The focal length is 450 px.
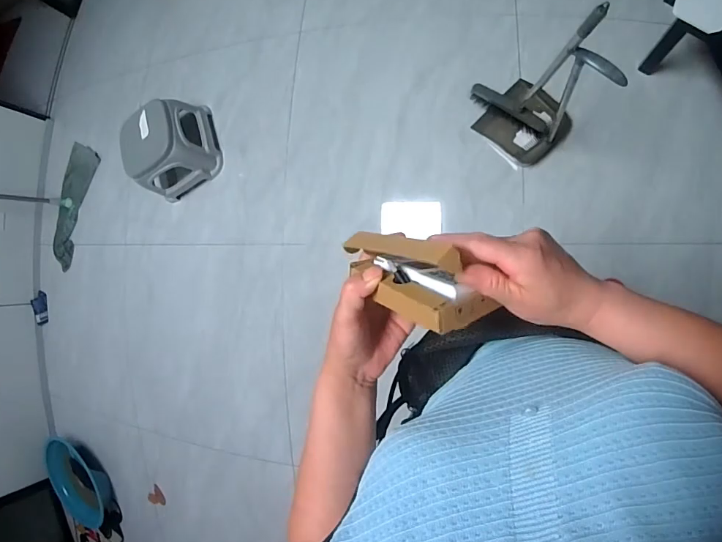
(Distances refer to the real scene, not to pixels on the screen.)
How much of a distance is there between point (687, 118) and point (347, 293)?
56.00 inches

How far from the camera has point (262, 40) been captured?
1579 mm

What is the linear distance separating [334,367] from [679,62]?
155.1 centimetres

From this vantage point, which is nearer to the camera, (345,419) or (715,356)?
(715,356)

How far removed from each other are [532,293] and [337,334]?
0.173 meters

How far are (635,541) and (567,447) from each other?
0.083 m

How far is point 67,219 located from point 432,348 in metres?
2.217

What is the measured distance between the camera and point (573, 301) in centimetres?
32.1

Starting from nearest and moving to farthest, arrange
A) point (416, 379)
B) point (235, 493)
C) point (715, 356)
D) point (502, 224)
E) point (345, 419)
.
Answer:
point (715, 356) → point (345, 419) → point (416, 379) → point (502, 224) → point (235, 493)

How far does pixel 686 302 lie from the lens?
1.103 metres

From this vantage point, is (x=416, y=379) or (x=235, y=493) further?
(x=235, y=493)

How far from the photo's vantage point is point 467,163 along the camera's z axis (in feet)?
4.477

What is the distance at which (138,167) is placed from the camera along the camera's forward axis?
4.815ft

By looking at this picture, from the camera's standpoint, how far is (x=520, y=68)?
129.7 centimetres

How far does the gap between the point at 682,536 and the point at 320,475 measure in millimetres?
324

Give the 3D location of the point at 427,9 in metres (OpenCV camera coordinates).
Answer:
(0.199, -0.930, 1.398)

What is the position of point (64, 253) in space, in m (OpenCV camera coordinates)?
(-1.562, -0.061, 1.959)

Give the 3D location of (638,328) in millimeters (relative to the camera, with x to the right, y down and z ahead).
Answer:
(220, 50, 310)

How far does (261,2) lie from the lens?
1587mm

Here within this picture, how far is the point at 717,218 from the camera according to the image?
3.627 ft

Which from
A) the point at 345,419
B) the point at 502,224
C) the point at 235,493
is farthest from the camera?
the point at 235,493

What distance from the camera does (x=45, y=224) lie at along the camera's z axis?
2.060 m
